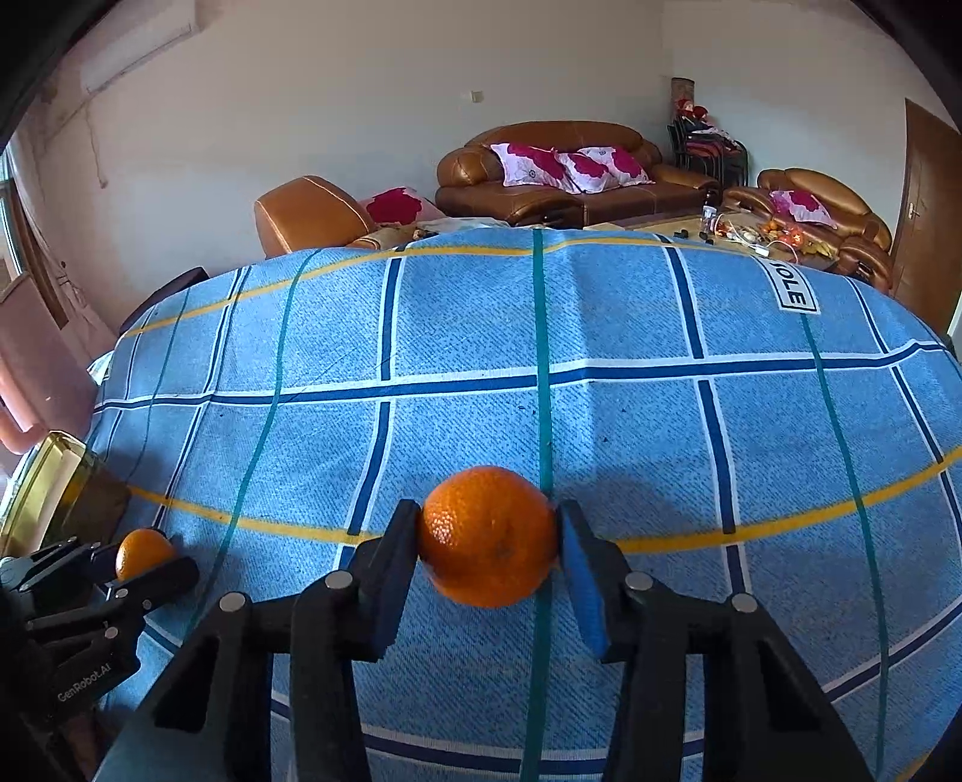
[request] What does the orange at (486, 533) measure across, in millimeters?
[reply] 41mm
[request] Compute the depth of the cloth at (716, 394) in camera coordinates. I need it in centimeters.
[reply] 14.4cm
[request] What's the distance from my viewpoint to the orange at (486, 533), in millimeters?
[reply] 99mm
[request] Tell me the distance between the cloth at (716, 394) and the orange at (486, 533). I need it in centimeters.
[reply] 12.1cm
